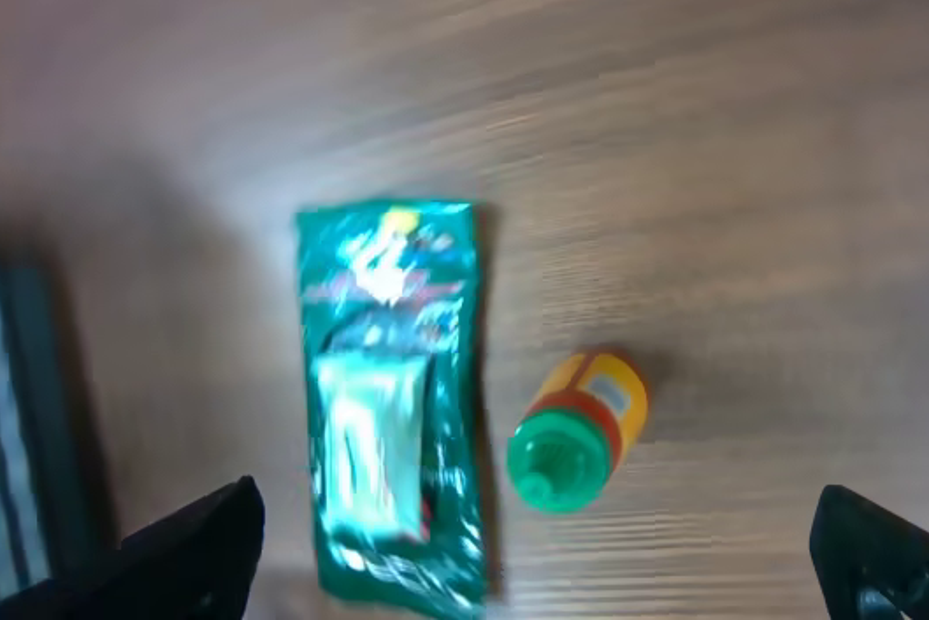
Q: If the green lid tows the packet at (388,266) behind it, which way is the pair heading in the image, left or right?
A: Right
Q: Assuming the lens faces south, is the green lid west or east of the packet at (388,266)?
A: West
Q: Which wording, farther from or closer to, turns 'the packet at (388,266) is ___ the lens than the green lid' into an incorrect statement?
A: Closer to
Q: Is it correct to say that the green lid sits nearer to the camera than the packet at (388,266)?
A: Yes
